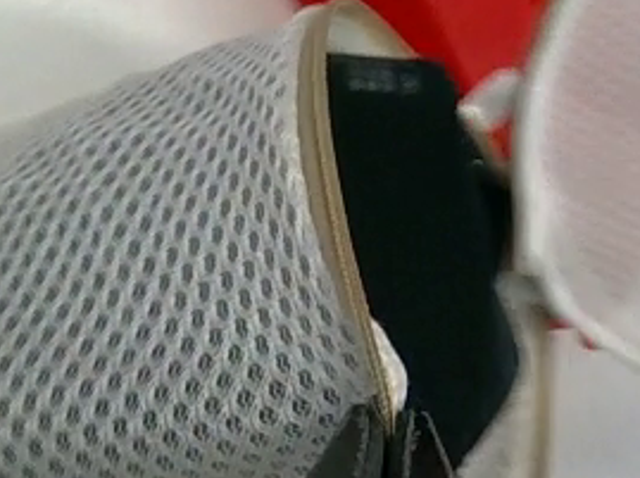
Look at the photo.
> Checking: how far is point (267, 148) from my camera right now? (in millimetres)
Approximately 164 mm.
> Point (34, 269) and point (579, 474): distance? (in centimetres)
About 52.0 cm apart.
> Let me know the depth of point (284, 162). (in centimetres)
About 16.1 cm.
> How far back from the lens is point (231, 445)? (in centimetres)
15.6 cm, roughly.
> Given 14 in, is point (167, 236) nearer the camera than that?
yes
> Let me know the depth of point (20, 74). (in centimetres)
It's 35.7 cm away.
